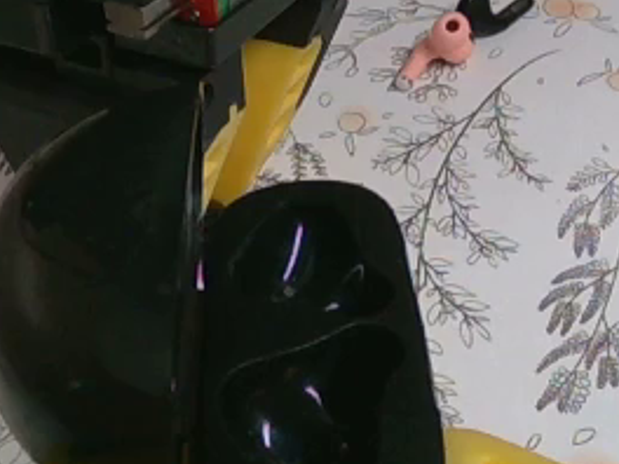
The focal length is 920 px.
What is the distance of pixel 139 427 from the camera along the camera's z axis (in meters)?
0.062

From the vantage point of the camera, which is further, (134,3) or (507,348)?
(507,348)

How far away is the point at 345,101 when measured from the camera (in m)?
0.298

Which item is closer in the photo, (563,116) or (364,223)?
(364,223)

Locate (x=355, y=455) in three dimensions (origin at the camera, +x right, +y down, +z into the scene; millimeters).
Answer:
(4, 18, 76)

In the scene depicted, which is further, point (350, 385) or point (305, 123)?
point (305, 123)

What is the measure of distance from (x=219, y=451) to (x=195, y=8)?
0.121 metres

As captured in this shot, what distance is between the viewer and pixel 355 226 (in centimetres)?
9.5

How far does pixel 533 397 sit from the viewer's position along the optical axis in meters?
0.229

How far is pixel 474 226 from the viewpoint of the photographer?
263mm

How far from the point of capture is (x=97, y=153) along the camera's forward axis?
78mm

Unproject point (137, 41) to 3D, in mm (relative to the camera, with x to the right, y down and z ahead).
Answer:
(-35, -39, 181)

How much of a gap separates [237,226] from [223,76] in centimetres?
10.2

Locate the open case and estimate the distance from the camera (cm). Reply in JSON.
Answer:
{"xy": [315, 437], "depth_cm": 7.8}

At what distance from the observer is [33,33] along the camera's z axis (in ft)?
0.563

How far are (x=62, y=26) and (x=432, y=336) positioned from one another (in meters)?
0.125

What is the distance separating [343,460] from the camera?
3.01 inches

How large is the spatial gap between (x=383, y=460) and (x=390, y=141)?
22.0 centimetres
